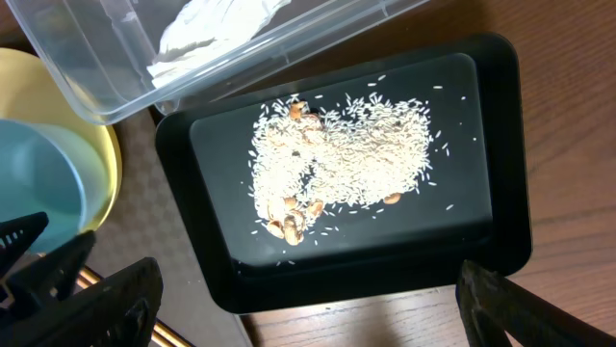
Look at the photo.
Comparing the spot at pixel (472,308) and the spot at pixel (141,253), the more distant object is the spot at pixel (141,253).
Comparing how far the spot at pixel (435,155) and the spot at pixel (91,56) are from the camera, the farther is the spot at pixel (435,155).
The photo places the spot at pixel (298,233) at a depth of 29.4 cm.
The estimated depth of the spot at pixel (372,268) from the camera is 29.4 cm.
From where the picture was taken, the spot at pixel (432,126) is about 25.9 cm away.
